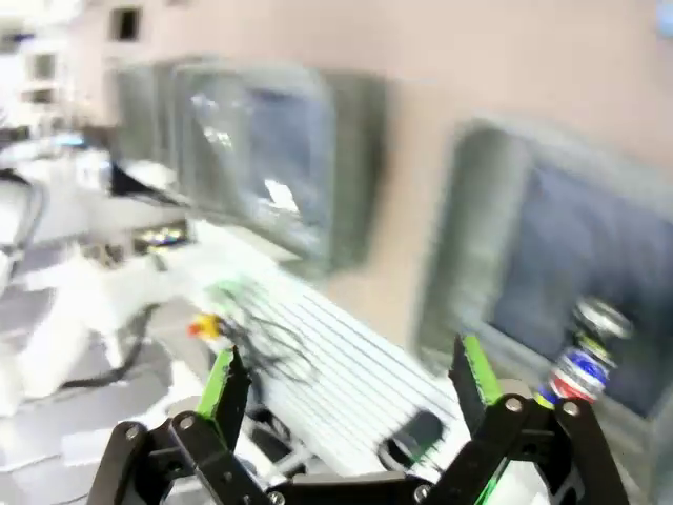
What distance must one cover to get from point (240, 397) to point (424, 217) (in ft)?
1.001

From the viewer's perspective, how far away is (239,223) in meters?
0.547

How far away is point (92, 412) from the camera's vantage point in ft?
8.800

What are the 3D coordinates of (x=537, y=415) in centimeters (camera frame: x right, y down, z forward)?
(5.8, 4.5, 9.4)

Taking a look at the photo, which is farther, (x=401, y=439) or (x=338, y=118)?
(x=401, y=439)

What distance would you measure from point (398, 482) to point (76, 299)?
78.6 cm

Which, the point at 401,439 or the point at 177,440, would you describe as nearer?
the point at 177,440

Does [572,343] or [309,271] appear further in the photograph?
[309,271]

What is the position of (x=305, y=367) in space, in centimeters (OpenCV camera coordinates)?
(-7.0, 24.1, 83.1)

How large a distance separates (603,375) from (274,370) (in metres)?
0.781

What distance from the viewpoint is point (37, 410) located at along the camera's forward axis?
2431 mm

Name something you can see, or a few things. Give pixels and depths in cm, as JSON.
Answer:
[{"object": "blue can", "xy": [580, 359], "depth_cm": 28.0}]

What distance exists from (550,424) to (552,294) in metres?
0.256

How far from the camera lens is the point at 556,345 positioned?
31.2 cm

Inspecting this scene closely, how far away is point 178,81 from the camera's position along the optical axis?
504 millimetres

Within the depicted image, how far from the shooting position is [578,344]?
0.950 feet

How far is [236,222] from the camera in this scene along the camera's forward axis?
1.803 ft

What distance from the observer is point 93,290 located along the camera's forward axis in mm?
677
